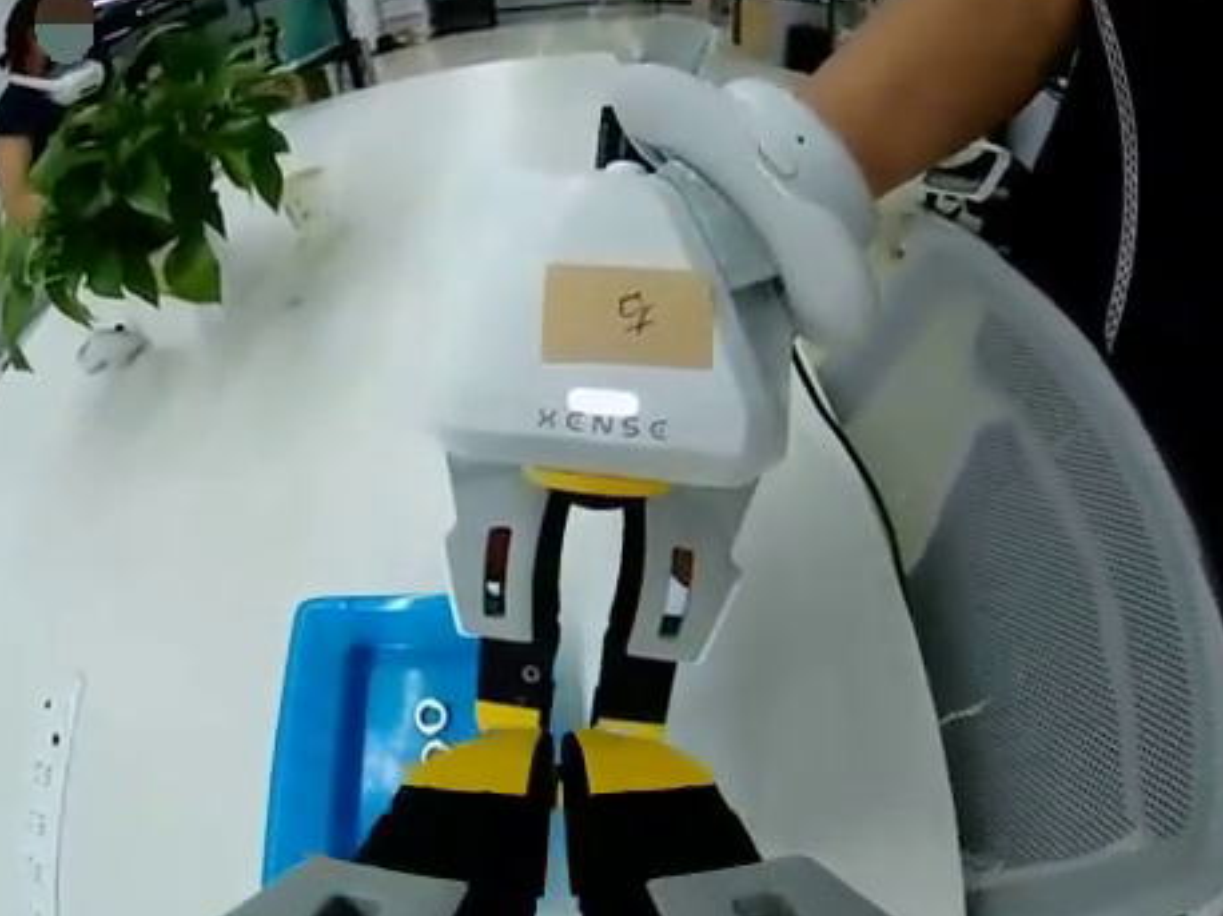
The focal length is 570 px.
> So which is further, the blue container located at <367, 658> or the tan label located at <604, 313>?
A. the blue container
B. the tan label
A.
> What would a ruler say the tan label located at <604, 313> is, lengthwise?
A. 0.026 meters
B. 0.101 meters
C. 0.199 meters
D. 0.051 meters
A.
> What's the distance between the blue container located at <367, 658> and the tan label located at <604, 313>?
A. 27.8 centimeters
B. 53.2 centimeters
A.
